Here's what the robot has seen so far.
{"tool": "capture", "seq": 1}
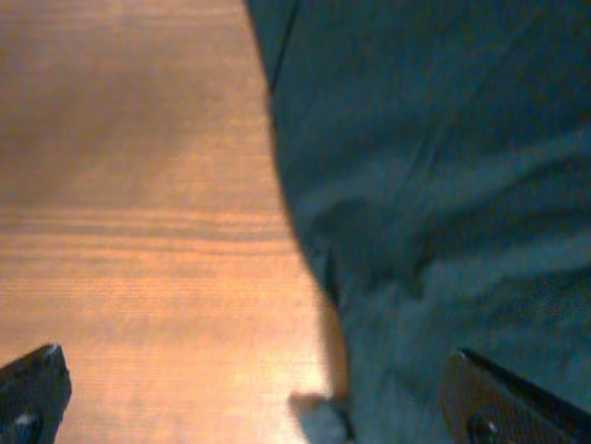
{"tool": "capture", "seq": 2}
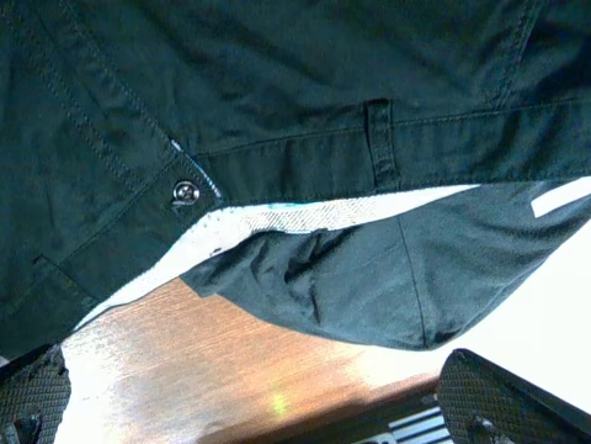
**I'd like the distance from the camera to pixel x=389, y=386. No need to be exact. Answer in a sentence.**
It's 38 centimetres away.

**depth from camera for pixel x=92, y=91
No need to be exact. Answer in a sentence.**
I'd estimate 21 centimetres.

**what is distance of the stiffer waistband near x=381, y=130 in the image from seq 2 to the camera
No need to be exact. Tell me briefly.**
23 centimetres.

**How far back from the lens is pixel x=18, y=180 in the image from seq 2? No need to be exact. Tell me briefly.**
Somewhere near 23 centimetres.

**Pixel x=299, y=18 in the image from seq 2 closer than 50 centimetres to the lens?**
Yes.

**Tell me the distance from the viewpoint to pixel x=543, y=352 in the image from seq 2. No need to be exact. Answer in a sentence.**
Pixel x=543, y=352 in the image from seq 2 sits about 38 centimetres away.

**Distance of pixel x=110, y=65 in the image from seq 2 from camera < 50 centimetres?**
Yes.

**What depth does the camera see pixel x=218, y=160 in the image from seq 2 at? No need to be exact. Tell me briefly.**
Around 23 centimetres.

